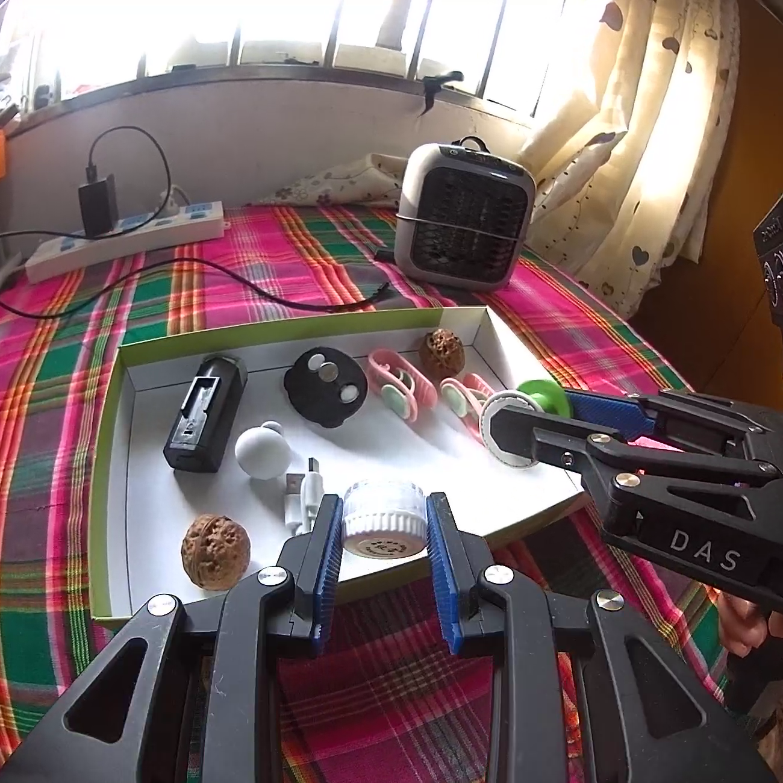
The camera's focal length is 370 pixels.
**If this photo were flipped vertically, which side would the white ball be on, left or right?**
Left

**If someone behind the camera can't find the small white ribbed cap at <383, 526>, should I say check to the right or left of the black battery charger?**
Right

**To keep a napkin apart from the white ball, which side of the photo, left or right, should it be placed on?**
Right

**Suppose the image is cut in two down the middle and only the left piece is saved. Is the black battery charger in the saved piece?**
Yes

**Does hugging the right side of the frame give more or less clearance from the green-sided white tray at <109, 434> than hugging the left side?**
More

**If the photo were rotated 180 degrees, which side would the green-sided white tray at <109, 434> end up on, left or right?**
Right

